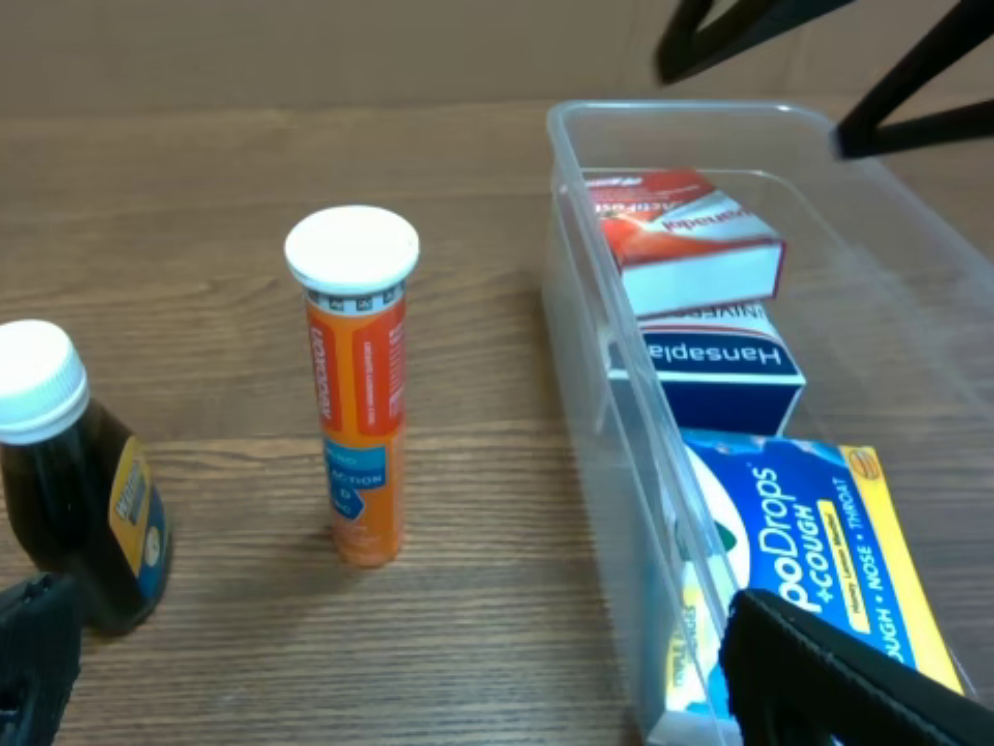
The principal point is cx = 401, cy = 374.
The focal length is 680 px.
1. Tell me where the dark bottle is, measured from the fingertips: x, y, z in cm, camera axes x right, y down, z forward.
-9.1, -0.4, 9.6
